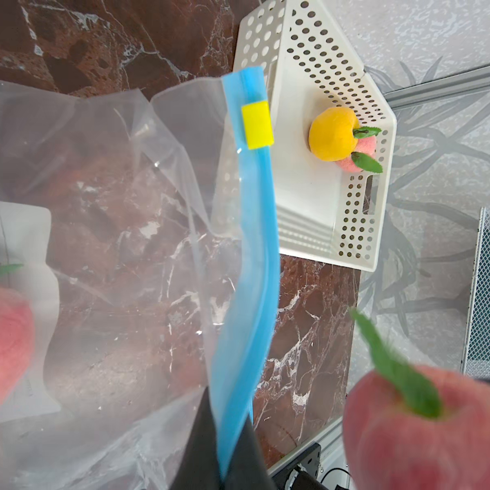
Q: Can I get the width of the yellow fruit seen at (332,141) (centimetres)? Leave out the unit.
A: 6.4
